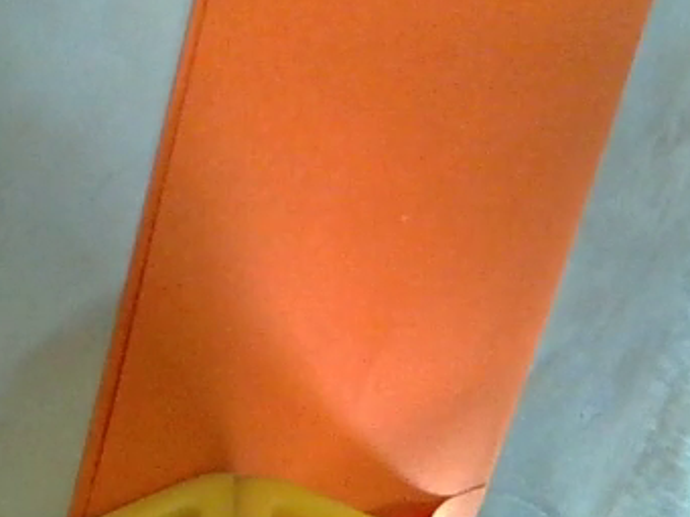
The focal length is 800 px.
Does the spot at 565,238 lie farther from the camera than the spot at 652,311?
no
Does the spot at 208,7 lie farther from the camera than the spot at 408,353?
no
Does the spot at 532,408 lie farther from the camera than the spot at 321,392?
yes
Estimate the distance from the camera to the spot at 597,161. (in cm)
around 15.7 cm
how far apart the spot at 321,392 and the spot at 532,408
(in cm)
around 8.1 cm
